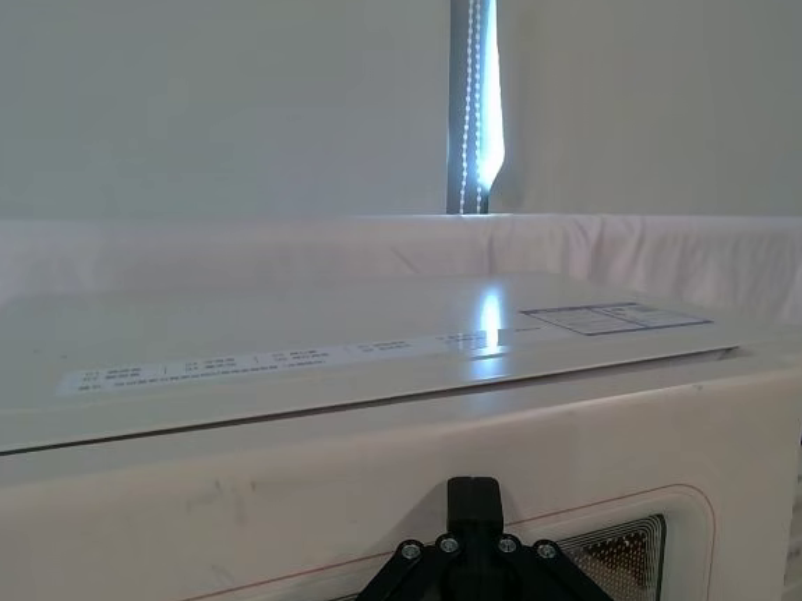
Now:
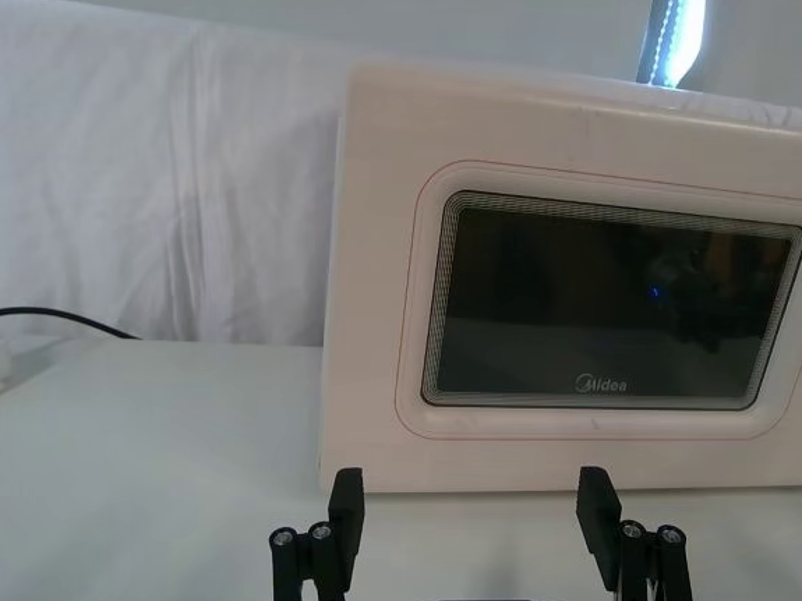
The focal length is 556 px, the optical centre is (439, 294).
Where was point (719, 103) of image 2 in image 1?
[532, 227]
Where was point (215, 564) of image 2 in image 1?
out of view
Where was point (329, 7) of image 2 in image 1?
[46, 154]
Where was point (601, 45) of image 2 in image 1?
[402, 159]
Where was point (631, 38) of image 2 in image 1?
[433, 148]
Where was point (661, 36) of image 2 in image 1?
[465, 143]
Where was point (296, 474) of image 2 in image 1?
out of view
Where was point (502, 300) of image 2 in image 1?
out of view
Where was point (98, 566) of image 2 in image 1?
out of view
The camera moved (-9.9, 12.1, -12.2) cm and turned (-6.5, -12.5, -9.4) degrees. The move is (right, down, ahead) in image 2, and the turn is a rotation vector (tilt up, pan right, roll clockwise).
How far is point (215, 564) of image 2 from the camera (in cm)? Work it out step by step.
Match in image 1: out of view, so can't triangulate
Depth ≈ 28.2 cm
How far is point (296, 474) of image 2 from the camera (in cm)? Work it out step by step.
Match in image 1: out of view, so can't triangulate
Depth ≈ 36.0 cm
